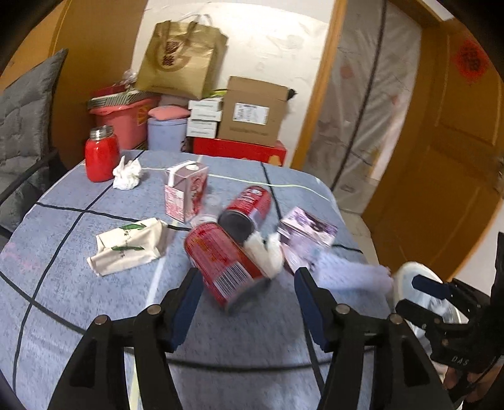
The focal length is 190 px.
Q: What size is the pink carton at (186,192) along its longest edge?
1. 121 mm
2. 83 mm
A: 2
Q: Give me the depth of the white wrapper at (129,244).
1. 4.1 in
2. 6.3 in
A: 2
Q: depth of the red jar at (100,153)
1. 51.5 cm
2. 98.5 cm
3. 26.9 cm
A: 3
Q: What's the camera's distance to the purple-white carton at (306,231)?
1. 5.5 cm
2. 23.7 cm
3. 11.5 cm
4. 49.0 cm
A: 2
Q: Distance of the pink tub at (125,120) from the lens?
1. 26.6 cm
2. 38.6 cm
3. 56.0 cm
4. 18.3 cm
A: 3
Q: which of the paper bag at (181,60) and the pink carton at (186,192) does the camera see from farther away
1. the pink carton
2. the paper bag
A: 2
